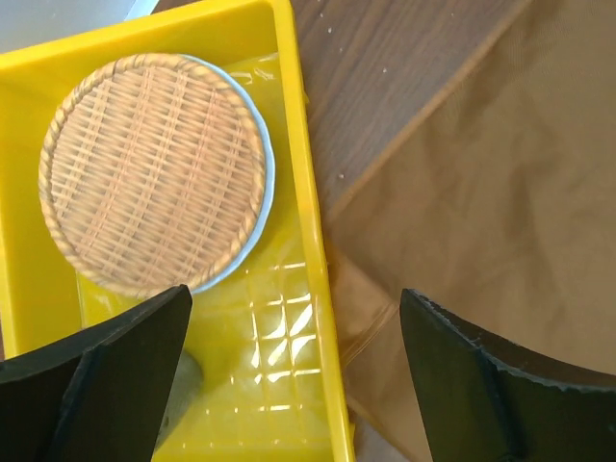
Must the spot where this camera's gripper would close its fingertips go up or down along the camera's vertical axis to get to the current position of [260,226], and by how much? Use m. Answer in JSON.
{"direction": "up", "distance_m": 0.030}

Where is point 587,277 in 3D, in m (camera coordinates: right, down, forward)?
(0.193, 0.031, 0.262)

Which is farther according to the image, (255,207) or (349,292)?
(349,292)

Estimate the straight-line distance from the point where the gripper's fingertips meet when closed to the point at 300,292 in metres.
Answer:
0.150

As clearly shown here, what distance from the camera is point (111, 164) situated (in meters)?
0.283

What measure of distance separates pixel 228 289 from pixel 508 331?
216mm

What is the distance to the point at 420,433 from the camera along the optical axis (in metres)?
0.283

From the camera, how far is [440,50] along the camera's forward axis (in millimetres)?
279

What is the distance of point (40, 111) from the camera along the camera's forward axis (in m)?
0.303

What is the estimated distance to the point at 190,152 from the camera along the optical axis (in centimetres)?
27.6

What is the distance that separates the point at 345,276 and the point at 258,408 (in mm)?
129

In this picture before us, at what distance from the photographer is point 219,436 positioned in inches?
12.15

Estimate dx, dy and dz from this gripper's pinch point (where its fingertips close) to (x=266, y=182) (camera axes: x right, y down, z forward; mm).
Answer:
(-25, -60, 112)

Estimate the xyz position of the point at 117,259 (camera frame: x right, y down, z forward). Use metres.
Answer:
(-0.147, 0.019, 0.279)

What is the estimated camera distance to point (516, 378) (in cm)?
6.6

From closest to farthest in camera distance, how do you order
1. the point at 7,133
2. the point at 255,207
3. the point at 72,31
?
1. the point at 255,207
2. the point at 7,133
3. the point at 72,31

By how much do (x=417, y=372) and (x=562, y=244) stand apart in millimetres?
206

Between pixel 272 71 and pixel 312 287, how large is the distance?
0.180m

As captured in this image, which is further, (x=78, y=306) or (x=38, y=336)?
(x=78, y=306)

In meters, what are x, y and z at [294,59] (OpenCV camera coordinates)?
(-0.013, -0.110, 0.235)

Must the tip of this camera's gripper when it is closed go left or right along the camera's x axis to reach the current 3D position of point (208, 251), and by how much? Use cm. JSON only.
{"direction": "left", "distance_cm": 6.7}

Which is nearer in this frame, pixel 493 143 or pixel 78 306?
pixel 493 143

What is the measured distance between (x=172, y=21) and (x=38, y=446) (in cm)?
26.3

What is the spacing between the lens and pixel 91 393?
81mm

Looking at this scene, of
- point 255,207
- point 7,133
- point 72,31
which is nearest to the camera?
point 255,207

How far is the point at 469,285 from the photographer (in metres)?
0.276

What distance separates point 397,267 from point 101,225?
226 mm
